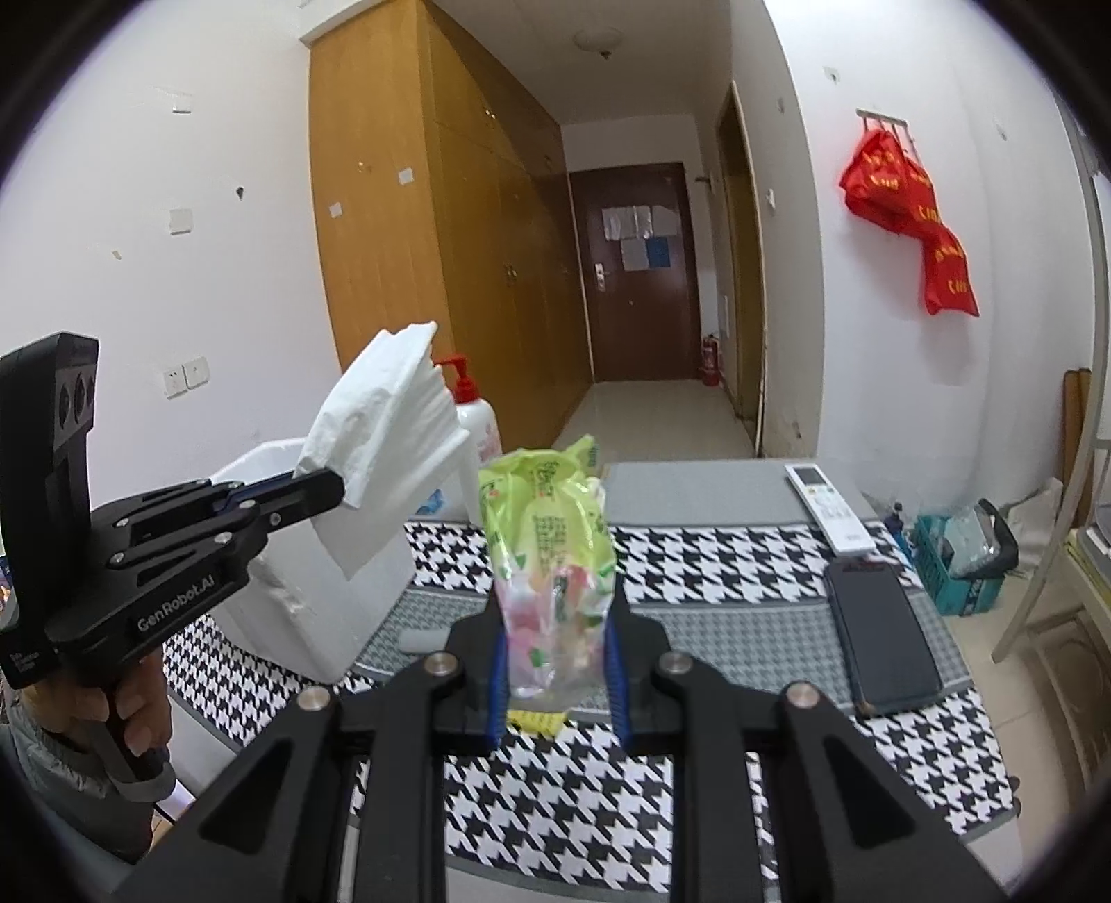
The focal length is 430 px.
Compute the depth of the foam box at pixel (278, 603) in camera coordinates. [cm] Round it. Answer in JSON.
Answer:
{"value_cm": 25}
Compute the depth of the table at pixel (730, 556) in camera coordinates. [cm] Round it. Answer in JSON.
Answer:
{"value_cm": 39}
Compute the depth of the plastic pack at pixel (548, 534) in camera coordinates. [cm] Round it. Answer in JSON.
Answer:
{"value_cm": 11}
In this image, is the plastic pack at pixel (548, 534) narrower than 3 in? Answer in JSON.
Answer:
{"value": true}
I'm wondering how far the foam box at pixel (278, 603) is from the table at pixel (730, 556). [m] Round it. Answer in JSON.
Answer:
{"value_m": 0.40}
